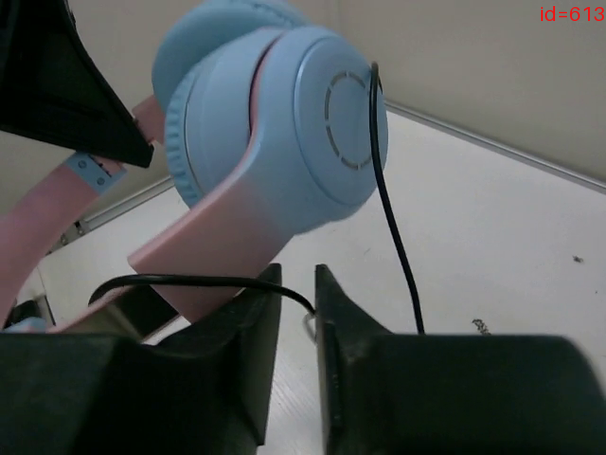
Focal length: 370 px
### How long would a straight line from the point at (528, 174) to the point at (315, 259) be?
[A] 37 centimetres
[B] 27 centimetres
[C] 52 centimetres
A

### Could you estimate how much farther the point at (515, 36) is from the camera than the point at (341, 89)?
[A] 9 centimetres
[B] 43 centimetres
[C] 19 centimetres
B

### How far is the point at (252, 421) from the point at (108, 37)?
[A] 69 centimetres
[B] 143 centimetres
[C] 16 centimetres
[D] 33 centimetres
A

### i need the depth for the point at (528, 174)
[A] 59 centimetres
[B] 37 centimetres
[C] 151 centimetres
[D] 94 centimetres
A

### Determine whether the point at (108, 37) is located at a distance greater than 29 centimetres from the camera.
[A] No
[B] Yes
B

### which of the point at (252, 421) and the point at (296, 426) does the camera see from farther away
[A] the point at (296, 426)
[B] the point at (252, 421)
A

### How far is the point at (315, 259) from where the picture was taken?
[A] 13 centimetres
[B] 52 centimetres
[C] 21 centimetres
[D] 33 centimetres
B

